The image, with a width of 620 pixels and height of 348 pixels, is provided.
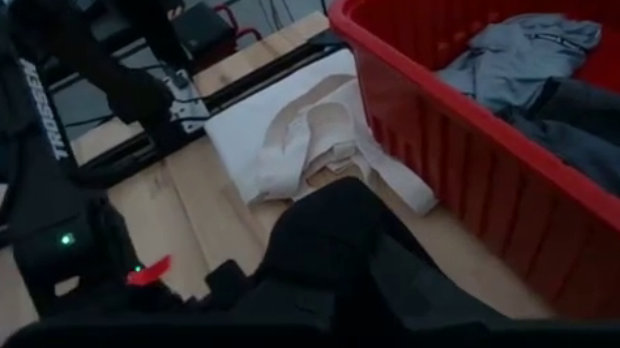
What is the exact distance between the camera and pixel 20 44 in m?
0.348

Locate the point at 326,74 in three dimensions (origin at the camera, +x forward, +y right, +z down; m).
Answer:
(0.709, 0.028, -0.167)

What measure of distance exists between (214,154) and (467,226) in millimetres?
425

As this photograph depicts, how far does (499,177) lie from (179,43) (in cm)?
90.7

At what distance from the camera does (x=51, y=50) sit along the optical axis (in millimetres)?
451

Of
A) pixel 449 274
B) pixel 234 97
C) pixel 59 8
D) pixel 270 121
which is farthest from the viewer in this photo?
pixel 234 97

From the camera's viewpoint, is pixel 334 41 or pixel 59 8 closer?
pixel 59 8

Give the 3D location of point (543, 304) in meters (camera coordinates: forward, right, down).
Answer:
(0.468, 0.253, 0.141)

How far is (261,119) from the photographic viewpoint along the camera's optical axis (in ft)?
2.281

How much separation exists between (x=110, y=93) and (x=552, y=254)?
1.872ft

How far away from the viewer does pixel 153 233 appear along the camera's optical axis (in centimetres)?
65.4

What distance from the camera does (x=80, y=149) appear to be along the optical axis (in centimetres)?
80.3

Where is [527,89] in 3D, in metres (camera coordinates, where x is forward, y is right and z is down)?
(0.542, 0.279, -0.109)

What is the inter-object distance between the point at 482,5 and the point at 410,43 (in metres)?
0.127

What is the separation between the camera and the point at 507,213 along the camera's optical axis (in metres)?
0.406

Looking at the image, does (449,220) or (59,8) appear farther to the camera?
(449,220)

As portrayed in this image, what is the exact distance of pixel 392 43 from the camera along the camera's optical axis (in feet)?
1.819

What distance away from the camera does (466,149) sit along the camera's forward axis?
399 mm

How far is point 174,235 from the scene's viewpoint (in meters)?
0.643

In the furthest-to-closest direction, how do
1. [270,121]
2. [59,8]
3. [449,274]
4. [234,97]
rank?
[234,97] → [270,121] → [449,274] → [59,8]

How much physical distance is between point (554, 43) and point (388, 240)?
61.0 cm

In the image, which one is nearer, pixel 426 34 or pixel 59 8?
pixel 59 8

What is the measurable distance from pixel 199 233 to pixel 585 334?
24.86 inches
